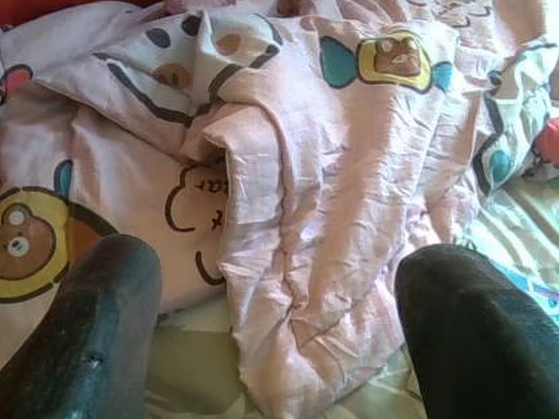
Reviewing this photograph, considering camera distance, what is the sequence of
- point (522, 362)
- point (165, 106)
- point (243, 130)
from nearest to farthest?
point (522, 362) < point (243, 130) < point (165, 106)

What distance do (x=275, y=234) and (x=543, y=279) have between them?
0.883ft

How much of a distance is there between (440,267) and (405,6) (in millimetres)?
714

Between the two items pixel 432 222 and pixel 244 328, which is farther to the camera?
pixel 432 222

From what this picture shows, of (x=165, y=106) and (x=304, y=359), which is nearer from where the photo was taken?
(x=304, y=359)

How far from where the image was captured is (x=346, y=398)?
15.31 inches

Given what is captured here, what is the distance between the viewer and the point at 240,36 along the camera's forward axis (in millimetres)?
450

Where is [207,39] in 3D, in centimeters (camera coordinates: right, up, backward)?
(-6.0, 13.8, -44.3)

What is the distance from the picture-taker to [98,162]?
39.1 cm

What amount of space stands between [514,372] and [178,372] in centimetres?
36.4

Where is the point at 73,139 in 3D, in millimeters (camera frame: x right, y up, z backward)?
(-155, 52, -398)

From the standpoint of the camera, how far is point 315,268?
1.332 feet

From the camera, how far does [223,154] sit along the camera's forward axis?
0.422 meters

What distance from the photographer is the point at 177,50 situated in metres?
0.454

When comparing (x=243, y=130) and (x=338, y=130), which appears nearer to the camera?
(x=243, y=130)

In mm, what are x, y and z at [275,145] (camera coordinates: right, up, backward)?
(-4, 45, -380)

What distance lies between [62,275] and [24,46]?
0.219 meters

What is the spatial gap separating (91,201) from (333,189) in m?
0.184

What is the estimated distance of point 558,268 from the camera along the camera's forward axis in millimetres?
518

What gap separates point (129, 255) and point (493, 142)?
1.585ft

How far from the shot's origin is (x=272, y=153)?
378mm

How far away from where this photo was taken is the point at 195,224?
0.394 meters

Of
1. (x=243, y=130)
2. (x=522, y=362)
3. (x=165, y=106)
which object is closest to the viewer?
(x=522, y=362)
